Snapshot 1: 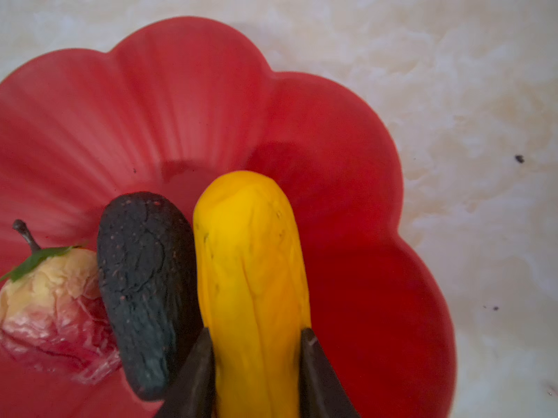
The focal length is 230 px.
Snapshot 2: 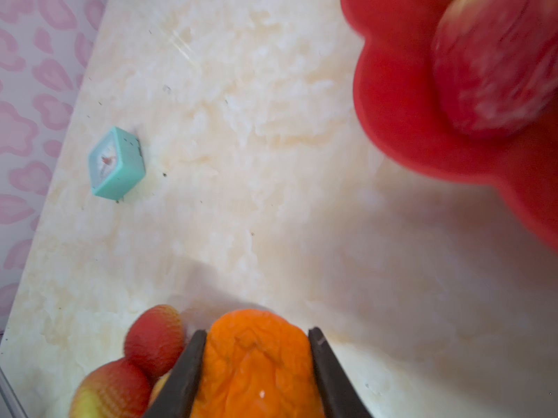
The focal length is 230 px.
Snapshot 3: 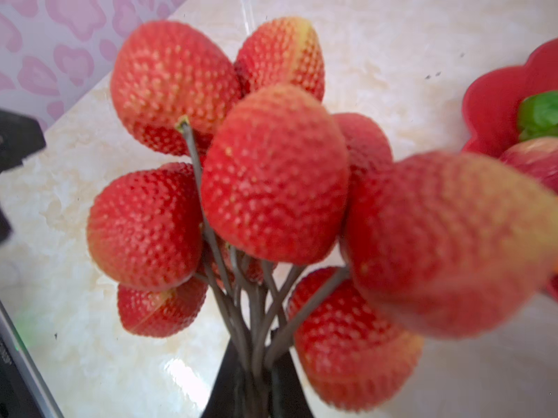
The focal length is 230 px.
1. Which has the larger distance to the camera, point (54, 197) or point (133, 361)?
Point (54, 197)
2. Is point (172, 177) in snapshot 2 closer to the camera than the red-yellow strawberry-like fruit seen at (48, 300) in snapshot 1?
No
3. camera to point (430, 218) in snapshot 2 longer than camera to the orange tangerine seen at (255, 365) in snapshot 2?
Yes
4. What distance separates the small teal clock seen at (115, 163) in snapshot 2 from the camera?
9.5 inches
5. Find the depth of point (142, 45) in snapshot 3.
2.3 inches
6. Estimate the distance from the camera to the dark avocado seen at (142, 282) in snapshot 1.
3.5 inches
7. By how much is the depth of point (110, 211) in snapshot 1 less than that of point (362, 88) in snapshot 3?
8.0 inches
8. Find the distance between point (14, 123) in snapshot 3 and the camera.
3.9 inches
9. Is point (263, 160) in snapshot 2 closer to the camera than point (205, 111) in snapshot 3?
No
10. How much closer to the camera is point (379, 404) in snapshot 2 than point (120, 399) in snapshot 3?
2.2 inches
